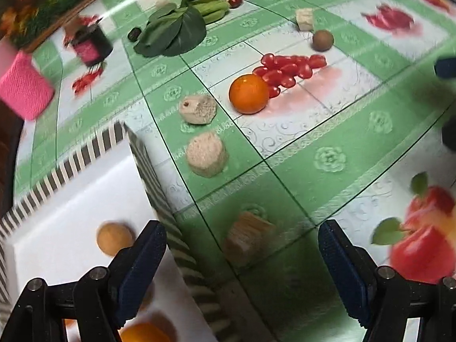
The width across the big orange at 248,91 works out to 3 cm.
The depth of the big orange at 248,91 is 18 cm.
